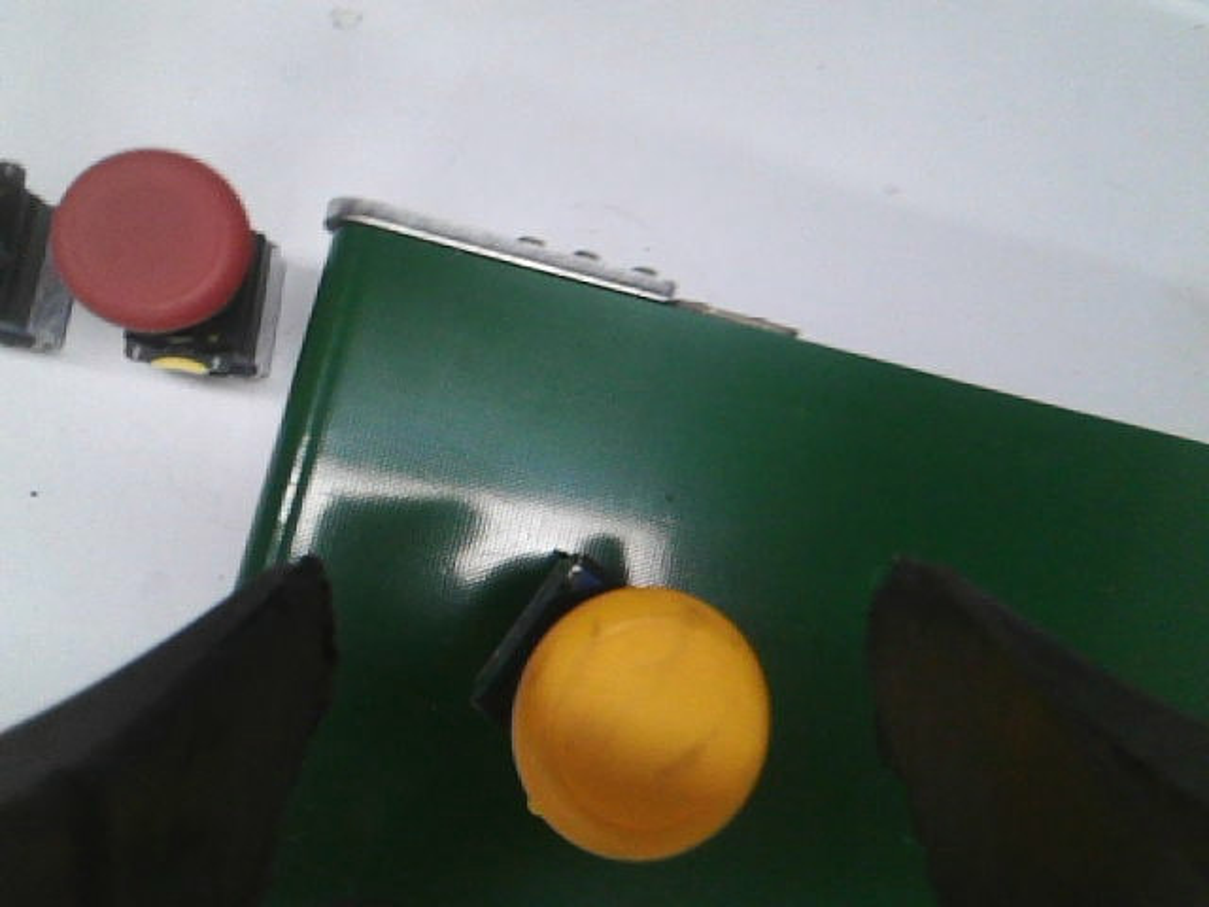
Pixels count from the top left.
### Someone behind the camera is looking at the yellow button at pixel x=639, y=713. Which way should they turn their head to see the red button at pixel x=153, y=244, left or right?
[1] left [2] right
1

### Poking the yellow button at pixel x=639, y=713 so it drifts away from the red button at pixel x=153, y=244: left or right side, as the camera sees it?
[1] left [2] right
1

